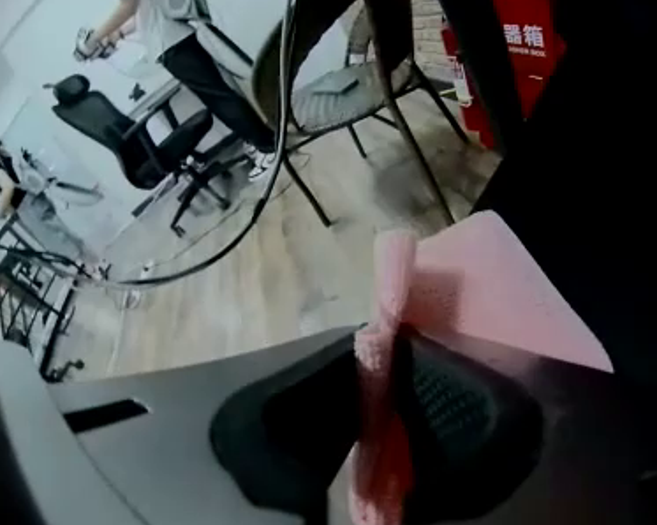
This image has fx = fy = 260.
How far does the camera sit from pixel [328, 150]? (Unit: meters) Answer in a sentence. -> From where the picture was taken, pixel [328, 150] is about 1.174 m away.
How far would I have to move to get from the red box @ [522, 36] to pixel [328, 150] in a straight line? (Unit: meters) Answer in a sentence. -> Pixel [328, 150] lies at a distance from the red box @ [522, 36] of about 0.967 m.
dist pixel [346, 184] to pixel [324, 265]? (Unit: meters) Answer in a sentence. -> The direct distance between pixel [346, 184] and pixel [324, 265] works out to 0.348 m.
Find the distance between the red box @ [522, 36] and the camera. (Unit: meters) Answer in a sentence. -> From where the picture was taken, the red box @ [522, 36] is about 0.285 m away.
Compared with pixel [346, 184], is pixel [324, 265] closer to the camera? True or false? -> true
